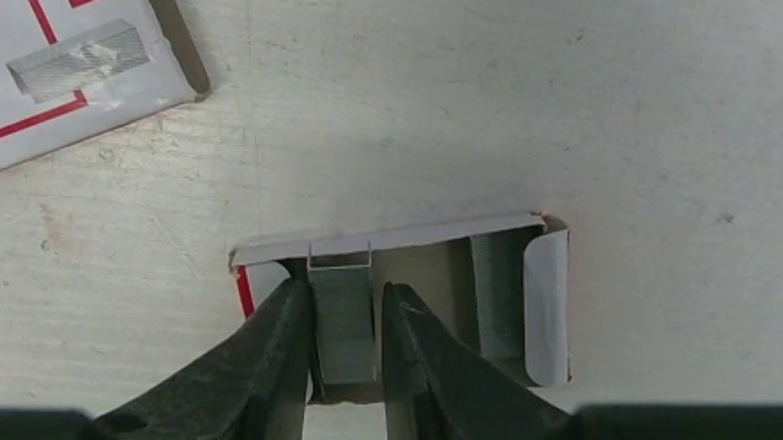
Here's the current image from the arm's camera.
[request] State whether the grey strip located at (108,50) appears left or right of the gripper.
[reply] Left.
[request] The grey strip located at (108,50) is how far from the camera?
[reply] 5.0 inches.
